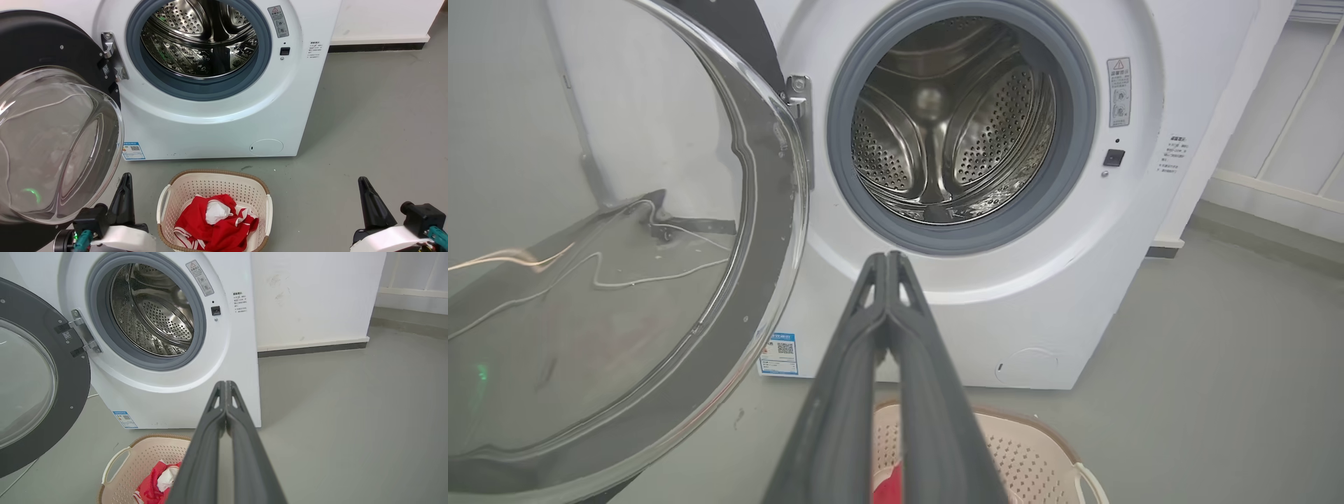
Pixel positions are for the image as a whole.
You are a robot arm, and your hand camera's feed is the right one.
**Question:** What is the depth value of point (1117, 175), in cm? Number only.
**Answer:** 46.2

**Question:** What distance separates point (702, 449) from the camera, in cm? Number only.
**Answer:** 55.2

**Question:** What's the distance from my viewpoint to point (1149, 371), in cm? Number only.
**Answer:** 76.3

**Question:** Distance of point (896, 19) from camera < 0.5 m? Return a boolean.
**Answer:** True

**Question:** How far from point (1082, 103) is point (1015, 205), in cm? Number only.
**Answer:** 16.3

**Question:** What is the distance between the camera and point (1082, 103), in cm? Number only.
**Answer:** 41.8

